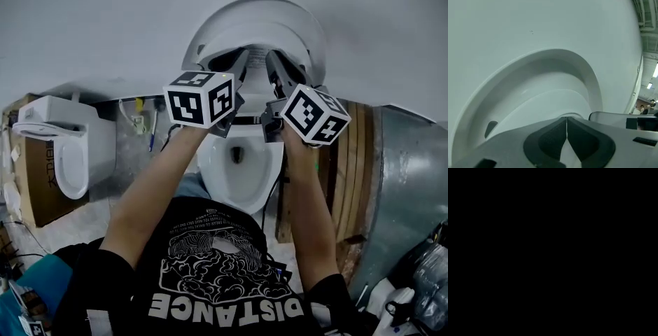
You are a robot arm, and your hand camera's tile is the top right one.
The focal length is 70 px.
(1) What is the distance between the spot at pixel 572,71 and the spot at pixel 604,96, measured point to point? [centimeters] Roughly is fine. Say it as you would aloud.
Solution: twenty-seven centimetres
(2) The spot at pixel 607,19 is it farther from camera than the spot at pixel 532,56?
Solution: yes
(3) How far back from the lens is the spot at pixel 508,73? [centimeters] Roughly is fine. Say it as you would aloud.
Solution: ten centimetres
